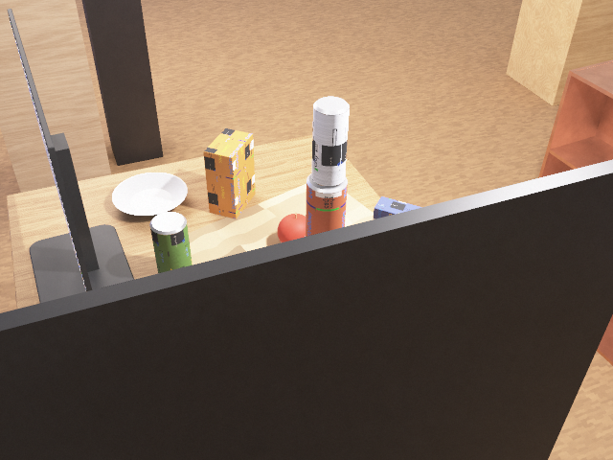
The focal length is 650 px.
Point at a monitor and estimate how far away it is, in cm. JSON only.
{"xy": [58, 249], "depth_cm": 128.8}
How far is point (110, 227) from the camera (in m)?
1.34
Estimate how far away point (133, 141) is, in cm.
277.0
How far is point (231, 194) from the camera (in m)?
1.35
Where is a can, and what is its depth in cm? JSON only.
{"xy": [170, 241], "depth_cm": 117.1}
